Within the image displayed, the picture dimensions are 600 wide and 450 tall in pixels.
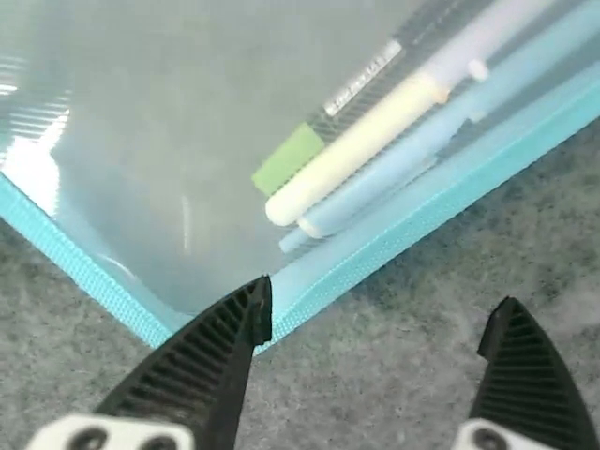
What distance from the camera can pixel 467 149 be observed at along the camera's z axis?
14.5 cm

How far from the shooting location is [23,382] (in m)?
0.166

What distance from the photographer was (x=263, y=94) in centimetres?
14.0

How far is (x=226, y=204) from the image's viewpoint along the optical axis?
14.9 centimetres

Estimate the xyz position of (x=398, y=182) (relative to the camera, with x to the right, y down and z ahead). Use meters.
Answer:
(0.032, -0.015, 0.148)

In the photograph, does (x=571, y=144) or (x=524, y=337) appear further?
(x=571, y=144)

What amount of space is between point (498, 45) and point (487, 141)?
30 mm

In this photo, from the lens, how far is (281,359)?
0.539 feet

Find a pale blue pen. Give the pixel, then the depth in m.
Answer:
(394,183), 0.148 m

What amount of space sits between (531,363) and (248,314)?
0.068 meters

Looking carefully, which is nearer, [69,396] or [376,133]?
[376,133]

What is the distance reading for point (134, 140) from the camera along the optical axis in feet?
0.470

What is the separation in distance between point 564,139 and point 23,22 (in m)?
0.181

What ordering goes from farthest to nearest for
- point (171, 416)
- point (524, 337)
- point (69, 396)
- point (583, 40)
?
point (69, 396) > point (583, 40) > point (524, 337) > point (171, 416)

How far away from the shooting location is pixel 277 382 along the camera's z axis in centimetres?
16.7

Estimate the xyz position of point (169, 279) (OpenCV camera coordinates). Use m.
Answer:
(-0.051, 0.020, 0.156)

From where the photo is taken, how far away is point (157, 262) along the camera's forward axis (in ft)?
0.505

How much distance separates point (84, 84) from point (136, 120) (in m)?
0.019

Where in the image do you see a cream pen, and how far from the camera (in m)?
(366, 155), 0.145 m
